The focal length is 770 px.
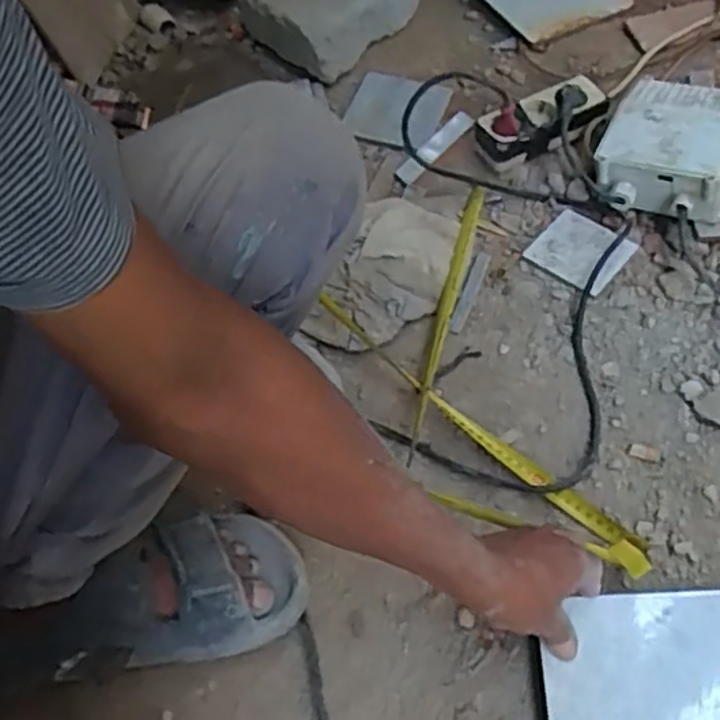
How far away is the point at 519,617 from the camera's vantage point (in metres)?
0.508

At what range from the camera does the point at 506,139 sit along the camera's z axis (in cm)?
82.7

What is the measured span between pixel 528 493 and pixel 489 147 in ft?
1.301

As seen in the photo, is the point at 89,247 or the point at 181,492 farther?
the point at 181,492

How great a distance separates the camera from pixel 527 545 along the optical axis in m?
0.517

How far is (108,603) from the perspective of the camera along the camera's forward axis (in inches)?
22.97

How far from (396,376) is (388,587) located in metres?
0.188

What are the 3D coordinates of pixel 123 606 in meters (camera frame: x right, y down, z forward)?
(-0.166, 0.173, 0.586)

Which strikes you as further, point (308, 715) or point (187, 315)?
point (308, 715)

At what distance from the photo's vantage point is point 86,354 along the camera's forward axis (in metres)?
0.325

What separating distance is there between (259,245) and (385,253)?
1.182ft

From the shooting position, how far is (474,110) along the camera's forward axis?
0.918 metres

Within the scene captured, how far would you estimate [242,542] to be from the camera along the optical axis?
651mm

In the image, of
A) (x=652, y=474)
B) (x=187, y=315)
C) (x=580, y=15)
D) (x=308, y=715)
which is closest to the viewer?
(x=187, y=315)

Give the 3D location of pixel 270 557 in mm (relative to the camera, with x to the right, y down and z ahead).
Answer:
(-70, 155, 640)

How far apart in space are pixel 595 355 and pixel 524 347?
0.068 meters

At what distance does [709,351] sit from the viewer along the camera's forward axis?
2.324 ft

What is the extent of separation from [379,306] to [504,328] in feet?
0.415

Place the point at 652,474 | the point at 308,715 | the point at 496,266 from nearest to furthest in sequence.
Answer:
1. the point at 308,715
2. the point at 652,474
3. the point at 496,266

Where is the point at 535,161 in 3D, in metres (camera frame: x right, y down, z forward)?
(0.203, -0.229, 0.860)

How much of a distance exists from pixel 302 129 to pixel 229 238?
0.077m

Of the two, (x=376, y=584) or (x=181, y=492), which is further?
(x=181, y=492)

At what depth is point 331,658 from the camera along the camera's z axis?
1.992 ft
